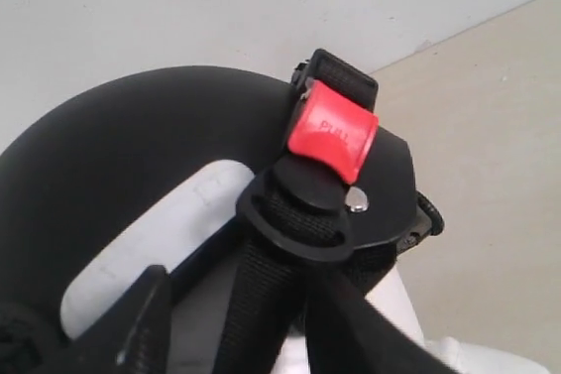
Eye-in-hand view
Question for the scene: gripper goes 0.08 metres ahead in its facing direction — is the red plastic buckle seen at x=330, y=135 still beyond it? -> no
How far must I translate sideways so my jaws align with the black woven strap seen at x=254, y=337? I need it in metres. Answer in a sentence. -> With respect to the gripper tips, the lateral displacement of the black woven strap seen at x=254, y=337 is 0.003 metres to the right.
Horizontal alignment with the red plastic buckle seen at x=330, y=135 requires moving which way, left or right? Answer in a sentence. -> The red plastic buckle seen at x=330, y=135 lies to the gripper's right.
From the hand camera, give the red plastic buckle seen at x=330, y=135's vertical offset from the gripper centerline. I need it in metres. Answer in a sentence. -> In the tool frame, the red plastic buckle seen at x=330, y=135's up/down displacement from the approach line is 0.032 metres up.
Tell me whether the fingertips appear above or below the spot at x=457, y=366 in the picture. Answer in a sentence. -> In the picture, the fingertips are above the spot at x=457, y=366.
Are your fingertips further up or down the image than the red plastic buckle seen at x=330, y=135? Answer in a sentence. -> In the image, the fingertips appear further down.
